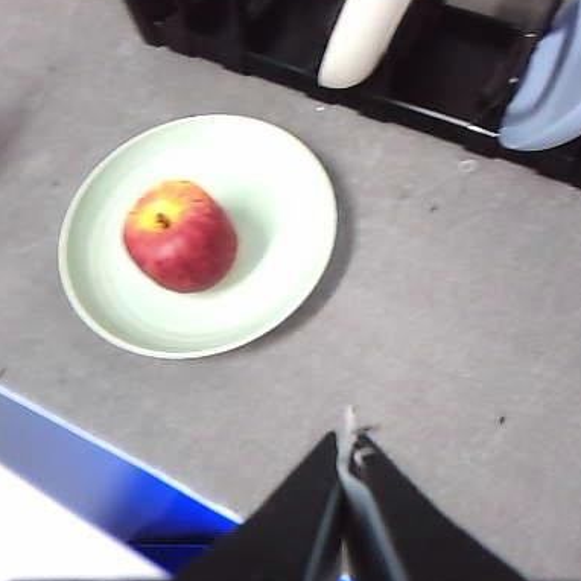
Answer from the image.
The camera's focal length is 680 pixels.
<question>In which direction, left or right, would the apple travel across the frame if it were taken away from the middle? Format: JSON</question>
<answer>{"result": "left"}</answer>
<question>Would placing the apple require more free space than placing the plate at [269, 183]? Format: JSON</question>
<answer>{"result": "no"}</answer>
<question>To blur out the apple for privacy, which half of the image can stay sharp, right or left? Format: JSON</question>
<answer>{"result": "right"}</answer>
